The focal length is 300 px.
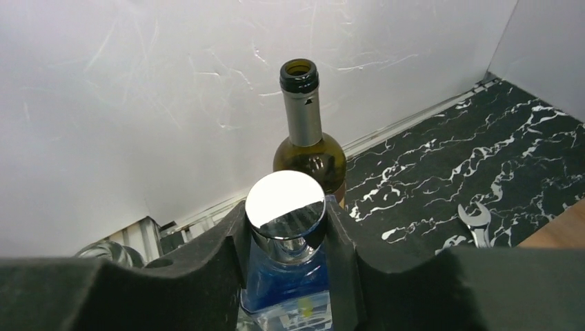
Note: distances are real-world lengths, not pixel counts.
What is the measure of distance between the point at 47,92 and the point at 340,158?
1.012ft

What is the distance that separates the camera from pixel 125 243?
0.479m

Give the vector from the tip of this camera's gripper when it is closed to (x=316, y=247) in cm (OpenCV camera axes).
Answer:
(1.8, 1.6, -2.2)

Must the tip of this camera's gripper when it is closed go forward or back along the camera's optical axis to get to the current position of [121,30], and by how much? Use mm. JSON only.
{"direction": "forward", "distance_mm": 149}

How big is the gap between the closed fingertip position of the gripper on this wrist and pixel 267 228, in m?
0.034

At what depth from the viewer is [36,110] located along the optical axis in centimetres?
31.3

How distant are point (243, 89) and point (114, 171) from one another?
0.209m

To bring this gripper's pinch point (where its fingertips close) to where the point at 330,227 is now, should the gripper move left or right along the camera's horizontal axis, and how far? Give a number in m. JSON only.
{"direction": "right", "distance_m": 0.022}

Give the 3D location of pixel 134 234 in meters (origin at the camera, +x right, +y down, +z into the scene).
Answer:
(-0.259, 0.107, 0.487)

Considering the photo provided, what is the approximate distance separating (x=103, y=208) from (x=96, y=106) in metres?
0.177

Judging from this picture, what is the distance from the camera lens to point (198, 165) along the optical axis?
1.538ft

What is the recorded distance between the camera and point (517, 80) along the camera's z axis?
59.6cm

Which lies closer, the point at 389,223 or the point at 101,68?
the point at 101,68

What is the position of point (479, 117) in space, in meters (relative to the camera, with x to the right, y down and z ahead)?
(0.346, -0.095, 0.552)

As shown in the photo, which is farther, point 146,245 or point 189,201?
point 189,201

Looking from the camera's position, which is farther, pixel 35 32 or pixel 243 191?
pixel 243 191

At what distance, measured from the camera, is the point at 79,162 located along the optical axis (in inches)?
14.77

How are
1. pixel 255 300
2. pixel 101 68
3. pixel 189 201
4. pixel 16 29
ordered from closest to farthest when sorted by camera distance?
1. pixel 255 300
2. pixel 16 29
3. pixel 101 68
4. pixel 189 201

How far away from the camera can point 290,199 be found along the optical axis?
0.123 meters

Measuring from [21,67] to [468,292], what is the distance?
0.390 m

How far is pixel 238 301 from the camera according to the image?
0.319 feet

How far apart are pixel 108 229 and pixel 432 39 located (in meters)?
0.624

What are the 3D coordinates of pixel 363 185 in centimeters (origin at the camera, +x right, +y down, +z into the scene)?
(11.6, 2.8, 49.1)

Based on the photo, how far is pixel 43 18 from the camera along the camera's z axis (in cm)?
26.5

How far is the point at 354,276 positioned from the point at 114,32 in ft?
1.110

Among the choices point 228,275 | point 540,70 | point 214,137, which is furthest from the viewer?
point 540,70

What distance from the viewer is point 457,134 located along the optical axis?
534 mm
